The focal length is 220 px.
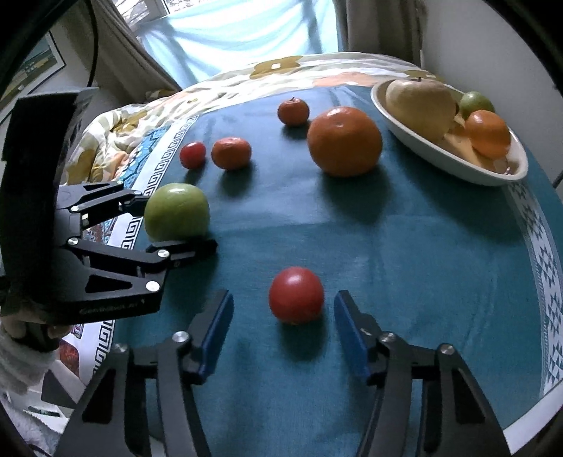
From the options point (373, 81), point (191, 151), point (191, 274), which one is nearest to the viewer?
point (191, 274)

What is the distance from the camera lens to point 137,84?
1018 millimetres

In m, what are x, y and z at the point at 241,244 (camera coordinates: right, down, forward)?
(-0.030, 0.003, 0.159)

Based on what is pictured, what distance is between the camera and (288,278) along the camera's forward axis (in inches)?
4.46

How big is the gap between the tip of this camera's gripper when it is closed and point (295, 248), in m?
0.04

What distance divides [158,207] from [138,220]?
0.11m

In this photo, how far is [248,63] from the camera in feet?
3.61

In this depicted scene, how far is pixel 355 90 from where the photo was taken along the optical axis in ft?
0.81

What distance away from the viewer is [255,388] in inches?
4.20

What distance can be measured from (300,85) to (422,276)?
2.658 feet

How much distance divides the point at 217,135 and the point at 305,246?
20.3 centimetres

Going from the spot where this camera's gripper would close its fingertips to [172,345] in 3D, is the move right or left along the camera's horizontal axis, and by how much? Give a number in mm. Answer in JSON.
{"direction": "left", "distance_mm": 40}

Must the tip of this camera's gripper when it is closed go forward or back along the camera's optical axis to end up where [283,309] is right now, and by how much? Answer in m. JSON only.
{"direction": "back", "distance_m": 0.021}

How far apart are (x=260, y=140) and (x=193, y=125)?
0.522ft

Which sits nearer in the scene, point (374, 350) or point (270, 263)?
point (374, 350)

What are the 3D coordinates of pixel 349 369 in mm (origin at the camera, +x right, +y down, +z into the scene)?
(38, 73, 102)

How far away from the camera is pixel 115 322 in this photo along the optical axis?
0.15 m

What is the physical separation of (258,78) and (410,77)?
2.298ft

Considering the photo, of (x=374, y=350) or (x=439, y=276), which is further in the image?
(x=439, y=276)

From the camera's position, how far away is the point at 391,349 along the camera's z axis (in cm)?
6.1

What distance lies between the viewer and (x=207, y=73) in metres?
1.15

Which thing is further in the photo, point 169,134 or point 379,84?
point 169,134

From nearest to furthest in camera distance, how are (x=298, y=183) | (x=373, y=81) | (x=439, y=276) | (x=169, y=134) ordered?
1. (x=439, y=276)
2. (x=298, y=183)
3. (x=169, y=134)
4. (x=373, y=81)

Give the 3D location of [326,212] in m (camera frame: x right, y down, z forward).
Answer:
(0.033, -0.020, 0.157)

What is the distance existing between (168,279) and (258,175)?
12.2 centimetres

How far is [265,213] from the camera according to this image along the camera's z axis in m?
0.17

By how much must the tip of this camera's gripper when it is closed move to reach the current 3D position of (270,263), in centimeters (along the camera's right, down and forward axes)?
(-0.9, -2.0, 1.7)
